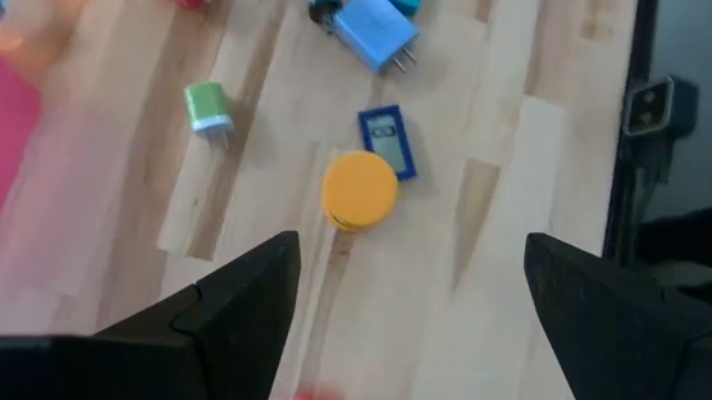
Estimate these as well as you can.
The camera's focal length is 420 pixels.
How far would the fingers have to move in a straight line to touch the orange hourglass in centimetres?
13.6
